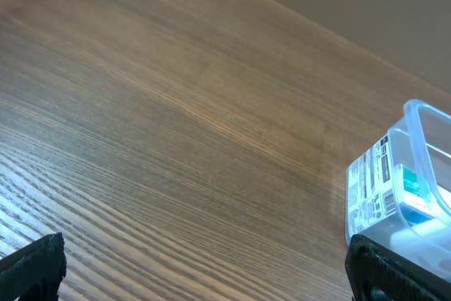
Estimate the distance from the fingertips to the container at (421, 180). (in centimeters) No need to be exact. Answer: approximately 18 cm
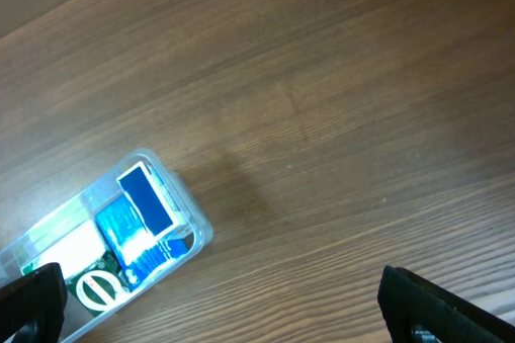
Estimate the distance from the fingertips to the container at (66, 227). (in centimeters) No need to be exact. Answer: approximately 45 cm
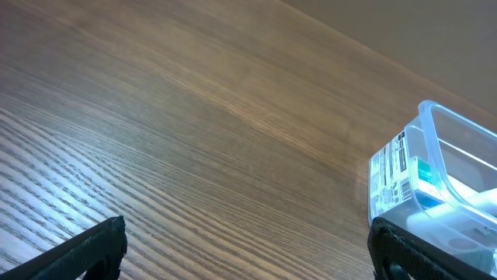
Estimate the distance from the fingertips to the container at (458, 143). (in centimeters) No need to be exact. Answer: approximately 30 cm
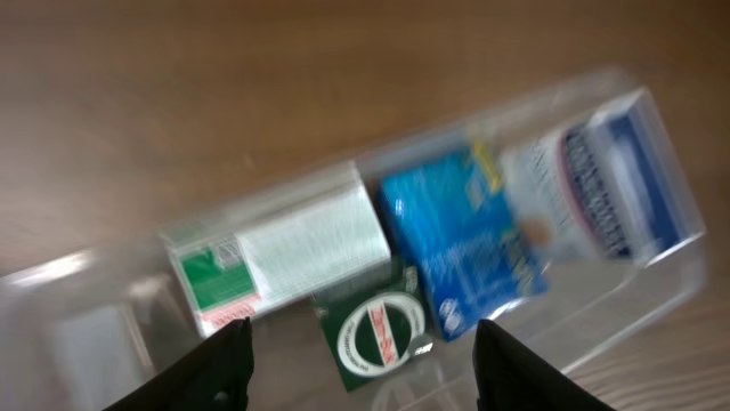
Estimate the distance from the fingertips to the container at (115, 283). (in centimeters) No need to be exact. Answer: approximately 19 cm
